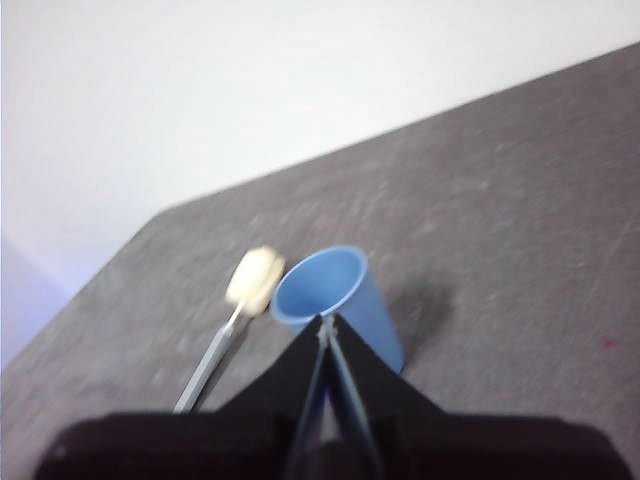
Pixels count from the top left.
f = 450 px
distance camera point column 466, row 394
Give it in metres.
The picture puts point column 466, row 394 at a depth of 0.336 meters.

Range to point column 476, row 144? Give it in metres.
The scene depth at point column 476, row 144 is 0.623 meters.

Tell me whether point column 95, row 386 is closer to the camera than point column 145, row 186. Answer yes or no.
Yes

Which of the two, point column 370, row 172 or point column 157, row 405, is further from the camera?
For point column 370, row 172 versus point column 157, row 405, the deeper object is point column 370, row 172.

